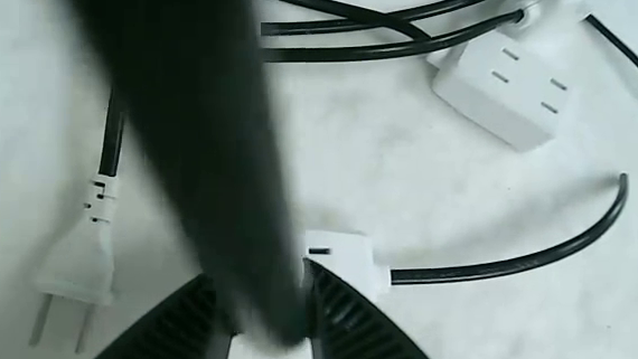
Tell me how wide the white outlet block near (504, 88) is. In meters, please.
Roughly 0.034 meters
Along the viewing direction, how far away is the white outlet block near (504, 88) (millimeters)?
Roughly 191 millimeters
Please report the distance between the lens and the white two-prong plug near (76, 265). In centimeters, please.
Roughly 15.8 centimeters
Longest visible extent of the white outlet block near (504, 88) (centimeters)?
Roughly 4.9 centimeters
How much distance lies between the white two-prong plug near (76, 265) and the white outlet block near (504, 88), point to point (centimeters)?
Roughly 16.3 centimeters
